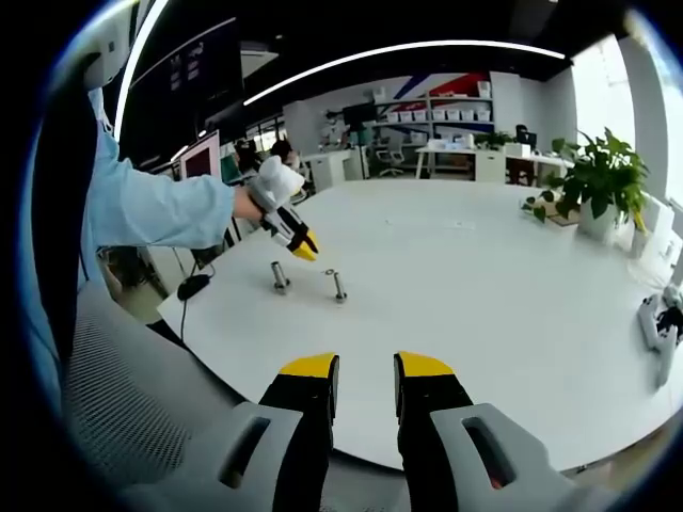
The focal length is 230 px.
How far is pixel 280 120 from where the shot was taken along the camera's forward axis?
5392 mm

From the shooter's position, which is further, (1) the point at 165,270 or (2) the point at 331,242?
(1) the point at 165,270

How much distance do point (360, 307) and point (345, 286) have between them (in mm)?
72

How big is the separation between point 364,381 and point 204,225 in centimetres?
33.4

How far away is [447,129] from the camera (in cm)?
475.3

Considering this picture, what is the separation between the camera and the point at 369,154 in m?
5.26

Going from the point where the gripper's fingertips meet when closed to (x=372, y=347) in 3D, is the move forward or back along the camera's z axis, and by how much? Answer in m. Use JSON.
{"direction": "forward", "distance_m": 0.177}

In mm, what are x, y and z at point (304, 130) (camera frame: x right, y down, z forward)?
(-1483, -3496, 5543)

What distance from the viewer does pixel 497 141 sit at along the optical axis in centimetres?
266.7

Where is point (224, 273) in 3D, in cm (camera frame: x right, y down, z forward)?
(-37.8, 5.5, 56.1)

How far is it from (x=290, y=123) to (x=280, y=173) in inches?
255.62

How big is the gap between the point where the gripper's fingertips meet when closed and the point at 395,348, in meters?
0.19

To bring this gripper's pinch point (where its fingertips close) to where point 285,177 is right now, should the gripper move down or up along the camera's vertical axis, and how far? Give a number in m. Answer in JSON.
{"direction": "up", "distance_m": 0.179}

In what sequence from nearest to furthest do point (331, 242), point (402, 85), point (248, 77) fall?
point (331, 242), point (248, 77), point (402, 85)

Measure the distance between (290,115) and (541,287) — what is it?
6791mm

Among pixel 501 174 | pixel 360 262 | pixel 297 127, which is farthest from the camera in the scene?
pixel 297 127

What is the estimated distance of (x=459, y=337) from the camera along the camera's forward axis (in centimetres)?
28.9

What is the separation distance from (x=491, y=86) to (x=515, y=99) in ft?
2.24

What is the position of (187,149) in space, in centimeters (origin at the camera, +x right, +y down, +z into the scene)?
(-76.3, -47.0, 71.0)

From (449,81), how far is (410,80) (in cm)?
106.2

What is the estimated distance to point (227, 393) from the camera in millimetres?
244

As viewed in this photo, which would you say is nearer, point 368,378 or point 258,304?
point 368,378

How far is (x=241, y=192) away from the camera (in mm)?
345

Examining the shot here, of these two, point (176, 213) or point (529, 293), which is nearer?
point (176, 213)

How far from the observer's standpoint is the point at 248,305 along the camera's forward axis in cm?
42.6

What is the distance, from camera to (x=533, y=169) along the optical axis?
2.85 metres

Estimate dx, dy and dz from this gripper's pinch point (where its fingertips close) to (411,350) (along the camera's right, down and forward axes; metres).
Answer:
(0.065, 0.080, 0.161)
